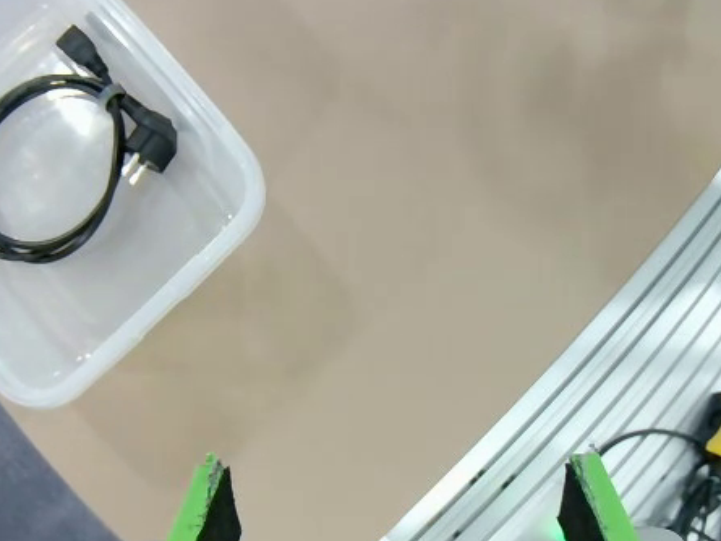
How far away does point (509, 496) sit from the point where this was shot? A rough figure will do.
around 0.58 meters

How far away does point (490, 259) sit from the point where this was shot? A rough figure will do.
around 0.46 meters

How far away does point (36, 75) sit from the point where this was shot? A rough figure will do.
around 0.43 meters

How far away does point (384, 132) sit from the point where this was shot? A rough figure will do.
around 0.46 meters

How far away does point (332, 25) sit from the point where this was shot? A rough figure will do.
around 0.47 meters

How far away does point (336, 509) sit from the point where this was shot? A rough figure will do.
around 0.42 meters

